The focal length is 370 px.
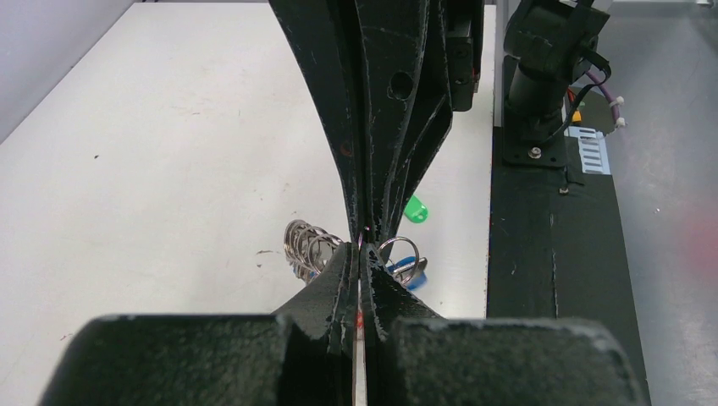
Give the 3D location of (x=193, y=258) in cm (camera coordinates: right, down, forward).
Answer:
(-18.7, 5.7, 40.1)

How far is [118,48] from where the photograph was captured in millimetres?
647

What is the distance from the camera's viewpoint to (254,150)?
0.479m

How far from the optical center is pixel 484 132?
46.1cm

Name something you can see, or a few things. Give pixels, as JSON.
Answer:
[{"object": "blue-tagged key", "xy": [412, 280]}]

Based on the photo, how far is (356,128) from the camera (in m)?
0.134

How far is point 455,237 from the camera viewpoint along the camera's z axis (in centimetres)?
38.4

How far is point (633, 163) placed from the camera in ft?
1.369

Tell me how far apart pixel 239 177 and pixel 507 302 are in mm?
336

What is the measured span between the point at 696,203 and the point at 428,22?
0.421m

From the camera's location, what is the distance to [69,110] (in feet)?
1.852

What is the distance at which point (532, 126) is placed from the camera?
1.460 feet

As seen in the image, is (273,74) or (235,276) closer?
(235,276)

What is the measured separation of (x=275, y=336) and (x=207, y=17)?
779mm

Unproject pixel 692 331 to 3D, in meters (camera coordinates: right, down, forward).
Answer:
(0.281, 0.107, 0.312)

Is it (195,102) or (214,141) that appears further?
(195,102)

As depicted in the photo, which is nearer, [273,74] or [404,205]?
[404,205]

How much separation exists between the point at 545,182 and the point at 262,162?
34.0 centimetres
